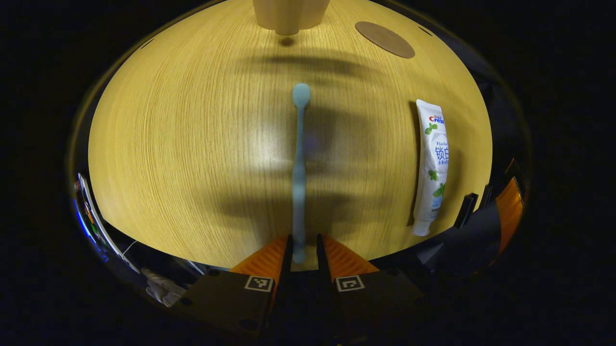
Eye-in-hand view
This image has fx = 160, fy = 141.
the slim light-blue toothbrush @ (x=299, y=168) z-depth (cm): 11
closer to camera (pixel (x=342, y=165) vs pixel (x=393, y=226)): pixel (x=342, y=165)
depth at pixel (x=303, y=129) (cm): 11
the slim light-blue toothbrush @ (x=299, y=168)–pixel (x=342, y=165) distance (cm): 4
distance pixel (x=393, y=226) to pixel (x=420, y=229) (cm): 4
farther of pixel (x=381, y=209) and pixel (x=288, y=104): pixel (x=381, y=209)
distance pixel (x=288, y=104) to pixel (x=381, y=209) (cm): 14
